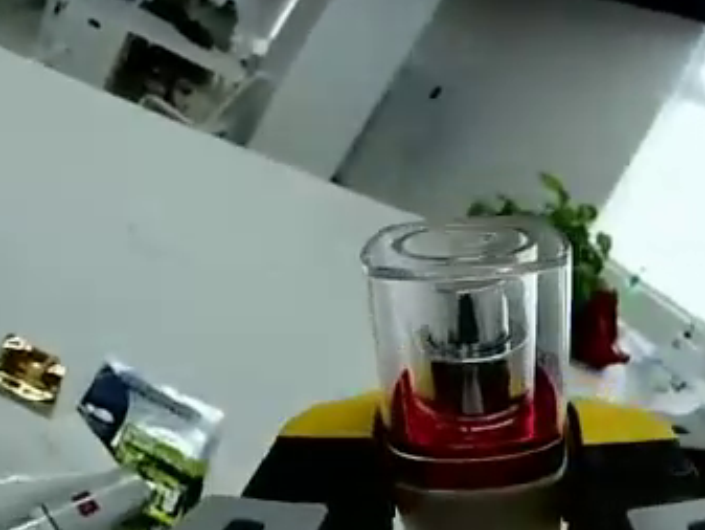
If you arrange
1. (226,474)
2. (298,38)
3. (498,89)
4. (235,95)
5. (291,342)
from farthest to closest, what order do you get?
(498,89)
(298,38)
(235,95)
(291,342)
(226,474)

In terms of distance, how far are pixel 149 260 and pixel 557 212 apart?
899mm

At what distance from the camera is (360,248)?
3.218 feet

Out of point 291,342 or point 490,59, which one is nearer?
point 291,342

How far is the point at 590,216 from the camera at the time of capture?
1.024 meters

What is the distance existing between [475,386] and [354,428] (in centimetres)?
3.4

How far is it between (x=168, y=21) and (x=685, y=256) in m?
3.903

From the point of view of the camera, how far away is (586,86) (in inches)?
97.23

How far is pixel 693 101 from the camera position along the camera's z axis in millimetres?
1892

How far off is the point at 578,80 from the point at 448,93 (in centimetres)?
115.2

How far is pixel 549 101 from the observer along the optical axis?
2.672 metres

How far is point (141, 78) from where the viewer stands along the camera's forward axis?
275.2 cm

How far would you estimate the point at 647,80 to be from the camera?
7.001 feet

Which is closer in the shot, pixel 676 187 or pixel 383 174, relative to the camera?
pixel 676 187

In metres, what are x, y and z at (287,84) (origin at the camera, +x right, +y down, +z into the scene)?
(-0.472, -1.149, 2.744)

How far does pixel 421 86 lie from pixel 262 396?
368.7cm

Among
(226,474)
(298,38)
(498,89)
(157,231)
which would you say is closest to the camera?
(226,474)

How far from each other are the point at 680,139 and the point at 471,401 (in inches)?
106.81

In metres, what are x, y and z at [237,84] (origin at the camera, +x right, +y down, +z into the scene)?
(-0.691, -0.961, 2.297)

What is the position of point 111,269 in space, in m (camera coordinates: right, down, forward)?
(-0.291, 0.016, 0.475)

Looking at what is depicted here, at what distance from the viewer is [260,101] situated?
277.2 cm

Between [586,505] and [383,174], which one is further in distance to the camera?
[383,174]

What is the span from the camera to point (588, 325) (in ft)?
3.177
